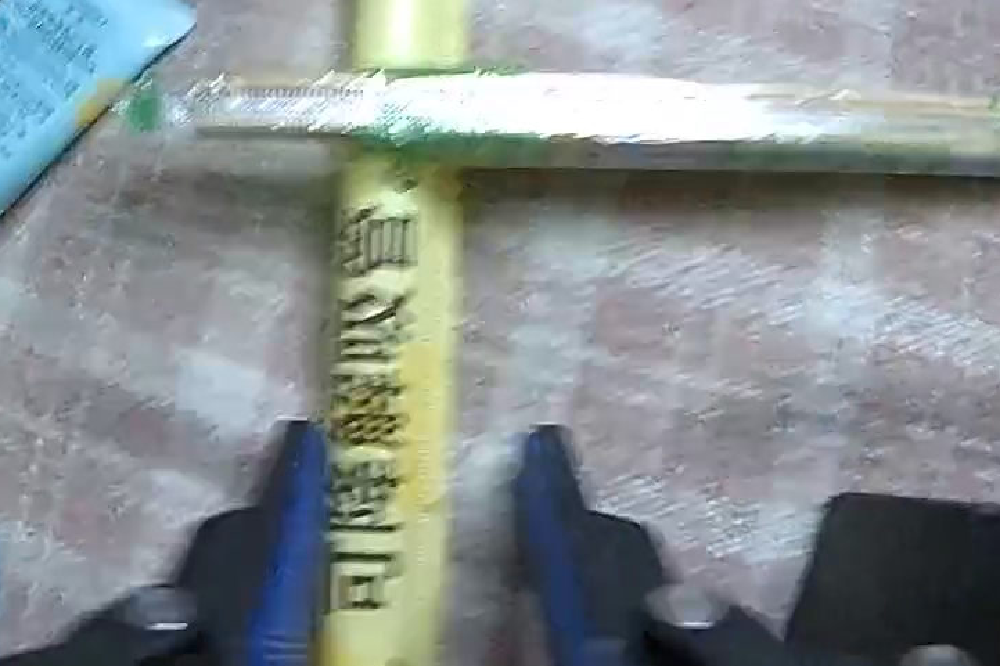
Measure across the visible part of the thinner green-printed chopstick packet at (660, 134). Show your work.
True span ≈ 1.4 cm
Edge pixels: (660, 170), (662, 77)
Apparent span = √((662 - 660)² + (170 - 77)²) = 93 px
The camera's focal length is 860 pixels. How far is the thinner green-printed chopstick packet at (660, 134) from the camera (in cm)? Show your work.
Depth = focal length × true span / apparent span = 860 × 1.4 / 93 = 12.9 cm
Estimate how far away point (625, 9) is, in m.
0.14
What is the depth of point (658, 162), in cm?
12.8
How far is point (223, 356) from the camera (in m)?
0.13
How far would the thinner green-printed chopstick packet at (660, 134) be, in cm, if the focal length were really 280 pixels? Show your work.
Depth = focal length × true span / apparent span = 280 × 1.4 / 93 = 4.2 cm
